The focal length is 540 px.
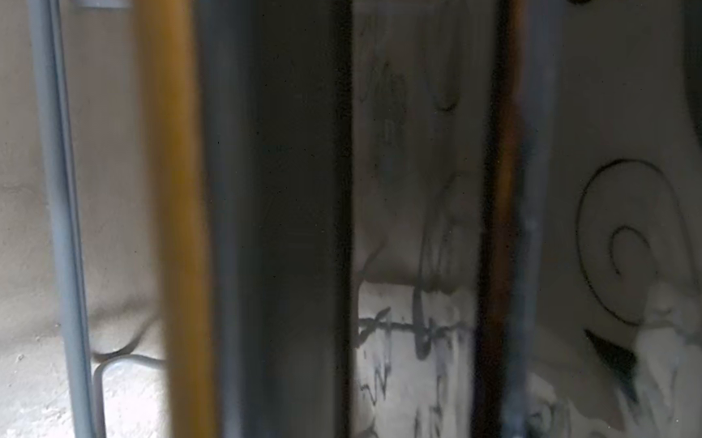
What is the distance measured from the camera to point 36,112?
21.2 cm

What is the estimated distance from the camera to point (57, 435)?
244 mm

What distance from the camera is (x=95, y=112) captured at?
0.22m

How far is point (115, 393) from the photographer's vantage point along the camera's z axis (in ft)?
0.84

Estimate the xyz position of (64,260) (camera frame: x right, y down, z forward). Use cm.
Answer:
(-12.5, 1.6, 23.0)

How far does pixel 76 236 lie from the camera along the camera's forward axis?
0.23 m

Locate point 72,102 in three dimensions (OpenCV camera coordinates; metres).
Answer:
(-0.118, -0.046, 0.219)

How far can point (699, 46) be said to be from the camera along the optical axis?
102 mm

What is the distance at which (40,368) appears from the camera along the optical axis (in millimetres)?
234

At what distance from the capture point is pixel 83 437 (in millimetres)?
249

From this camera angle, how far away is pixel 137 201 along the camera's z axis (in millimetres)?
243

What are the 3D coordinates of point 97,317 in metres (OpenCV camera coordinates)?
(-0.116, 0.041, 0.243)
